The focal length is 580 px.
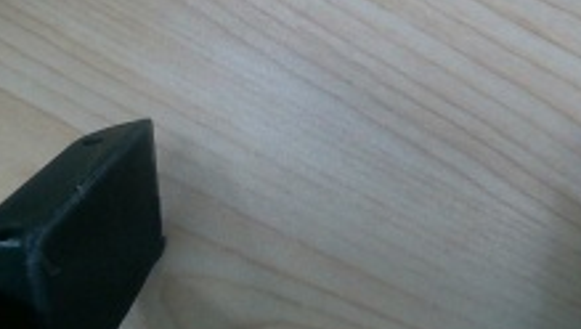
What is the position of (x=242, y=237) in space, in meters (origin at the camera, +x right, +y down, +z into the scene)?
(-0.008, 0.013, 0.103)

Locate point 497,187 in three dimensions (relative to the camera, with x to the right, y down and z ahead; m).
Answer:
(0.038, 0.004, 0.104)

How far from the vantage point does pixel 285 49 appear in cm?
11.9

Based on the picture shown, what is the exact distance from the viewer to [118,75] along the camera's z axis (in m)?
0.119

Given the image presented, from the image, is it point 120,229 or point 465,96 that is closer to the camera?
point 120,229

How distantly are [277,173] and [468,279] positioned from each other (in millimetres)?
39

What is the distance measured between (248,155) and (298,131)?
1.1 centimetres

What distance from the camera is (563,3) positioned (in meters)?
0.120

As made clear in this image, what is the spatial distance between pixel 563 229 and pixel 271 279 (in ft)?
0.171

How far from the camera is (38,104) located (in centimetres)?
11.7

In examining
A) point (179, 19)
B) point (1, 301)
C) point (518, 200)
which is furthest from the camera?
point (179, 19)

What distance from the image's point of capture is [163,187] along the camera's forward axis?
108 mm

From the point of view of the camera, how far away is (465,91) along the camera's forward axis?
4.42 inches

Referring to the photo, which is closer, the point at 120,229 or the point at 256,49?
the point at 120,229

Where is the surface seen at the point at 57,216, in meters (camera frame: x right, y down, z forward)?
(-0.025, 0.005, 0.064)

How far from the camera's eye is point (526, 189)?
0.103 m

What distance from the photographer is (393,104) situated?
4.42 inches

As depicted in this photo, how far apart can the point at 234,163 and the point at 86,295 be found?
44 millimetres

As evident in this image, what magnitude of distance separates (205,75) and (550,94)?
2.73 inches

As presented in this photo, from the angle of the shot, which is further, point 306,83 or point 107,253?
point 306,83

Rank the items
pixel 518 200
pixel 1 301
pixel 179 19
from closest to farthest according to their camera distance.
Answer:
pixel 1 301, pixel 518 200, pixel 179 19

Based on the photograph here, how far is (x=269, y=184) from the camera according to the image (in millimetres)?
107

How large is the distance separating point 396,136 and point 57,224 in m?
0.065
